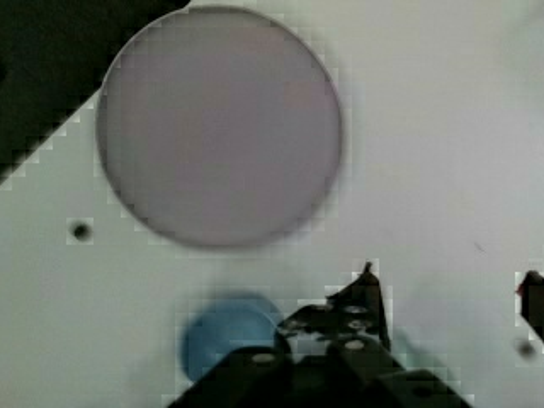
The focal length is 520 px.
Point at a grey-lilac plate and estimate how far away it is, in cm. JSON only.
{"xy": [218, 128], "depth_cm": 50.7}
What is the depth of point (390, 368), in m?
0.10
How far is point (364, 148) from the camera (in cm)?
53.6
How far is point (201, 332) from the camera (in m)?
0.52
